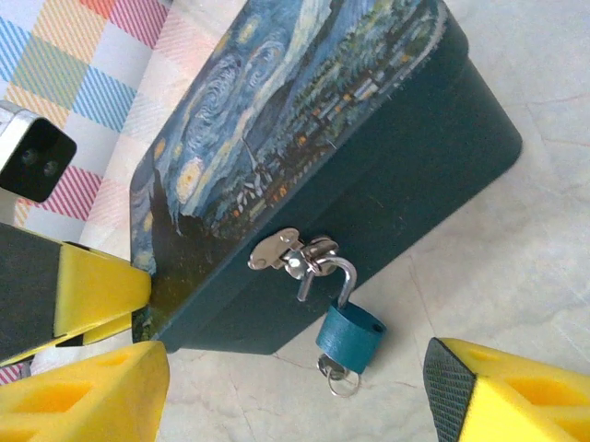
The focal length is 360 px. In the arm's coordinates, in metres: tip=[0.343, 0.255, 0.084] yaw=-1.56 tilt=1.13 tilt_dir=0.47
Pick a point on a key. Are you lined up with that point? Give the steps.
Key: at (334, 376)
Spot straight below the gripper: (425, 374)
Offset right in the image ≈ -0.042 m
Offset up in the image ≈ 0.001 m
Image right, in the arm's axes = (cos(yaw), sin(yaw)) = (cos(-1.56), sin(-1.56)) = (0.011, -1.000)
Image up, in the arm's axes = (-sin(yaw), cos(yaw)) = (1.000, 0.011)
Move = offset right · image right + offset up · image up = -0.042 · (0.011, -1.000) + 0.001 · (1.000, 0.011) = (0.001, 0.042) m
Goal = tip + move = (0.343, 0.255) + (0.001, 0.042) = (0.344, 0.297) m
Length of the move = √(0.001² + 0.042²) = 0.042 m
Lined up (within 0.02 m)? 0.042 ≥ 0.02, so no
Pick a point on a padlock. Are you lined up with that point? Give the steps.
Padlock: at (350, 334)
Spot straight below the gripper: (425, 374)
Offset right in the image ≈ -0.018 m
Offset up in the image ≈ 0.014 m
Image right, in the arm's axes = (cos(yaw), sin(yaw)) = (cos(-1.56), sin(-1.56)) = (0.011, -1.000)
Image up, in the arm's axes = (-sin(yaw), cos(yaw)) = (1.000, 0.011)
Move = offset right · image right + offset up · image up = -0.018 · (0.011, -1.000) + 0.014 · (1.000, 0.011) = (0.014, 0.018) m
Goal = tip + move = (0.343, 0.255) + (0.014, 0.018) = (0.357, 0.273) m
Length of the move = √(0.014² + 0.018²) = 0.023 m
Lined up (within 0.02 m)? 0.023 ≥ 0.02, so no
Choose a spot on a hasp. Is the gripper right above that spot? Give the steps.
Hasp: at (277, 253)
Spot straight below the gripper: (425, 374)
Offset right in the image ≈ -0.017 m
Offset up in the image ≈ 0.037 m
Image right, in the arm's axes = (cos(yaw), sin(yaw)) = (cos(-1.56), sin(-1.56)) = (0.011, -1.000)
Image up, in the arm's axes = (-sin(yaw), cos(yaw)) = (1.000, 0.011)
Move = offset right · image right + offset up · image up = -0.017 · (0.011, -1.000) + 0.037 · (1.000, 0.011) = (0.037, 0.017) m
Goal = tip + move = (0.343, 0.255) + (0.037, 0.017) = (0.380, 0.272) m
Length of the move = √(0.037² + 0.017²) = 0.041 m
Lined up (within 0.02 m)? 0.041 ≥ 0.02, so no
